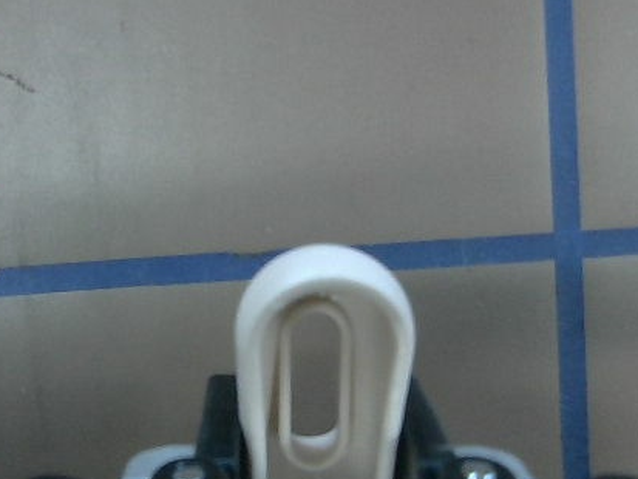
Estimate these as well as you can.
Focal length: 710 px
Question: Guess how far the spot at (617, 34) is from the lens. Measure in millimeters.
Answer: Somewhere near 258 mm.

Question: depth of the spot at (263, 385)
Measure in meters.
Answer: About 0.130 m.

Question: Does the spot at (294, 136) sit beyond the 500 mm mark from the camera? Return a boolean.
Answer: false

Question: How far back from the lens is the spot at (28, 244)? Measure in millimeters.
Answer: Roughly 239 mm.

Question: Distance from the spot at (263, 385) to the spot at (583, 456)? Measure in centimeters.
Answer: It's about 17.3 cm.

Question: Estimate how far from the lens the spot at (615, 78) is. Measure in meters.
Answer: The spot at (615, 78) sits about 0.259 m away.

